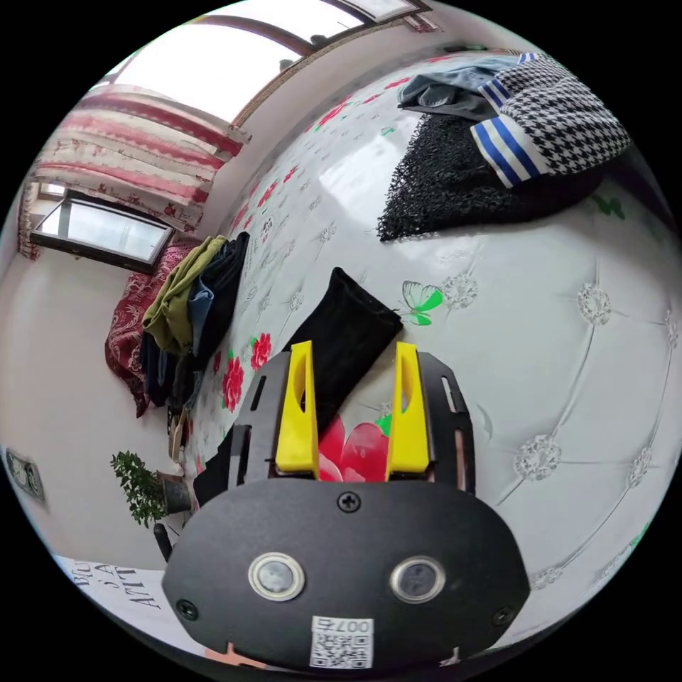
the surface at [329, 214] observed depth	330 mm
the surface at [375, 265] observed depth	233 mm
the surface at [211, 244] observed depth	542 mm
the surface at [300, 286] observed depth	336 mm
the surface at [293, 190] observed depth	511 mm
